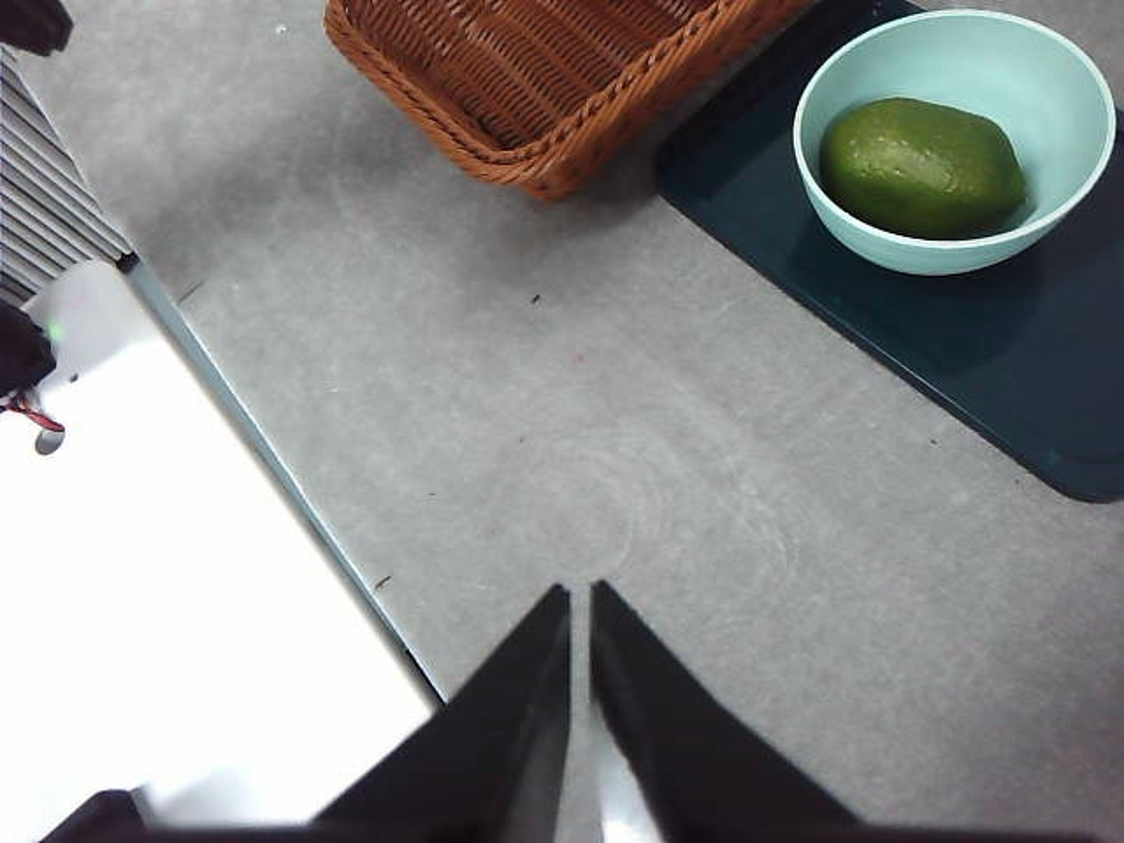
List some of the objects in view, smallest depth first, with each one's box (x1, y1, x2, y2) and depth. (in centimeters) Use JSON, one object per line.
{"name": "green avocado", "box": [820, 98, 1027, 239], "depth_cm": 32.2}
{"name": "light blue bowl", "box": [794, 11, 1115, 276], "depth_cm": 33.0}
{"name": "dark tray", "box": [657, 0, 1124, 501], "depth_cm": 33.2}
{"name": "brown wicker basket", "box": [325, 0, 810, 198], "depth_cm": 45.0}

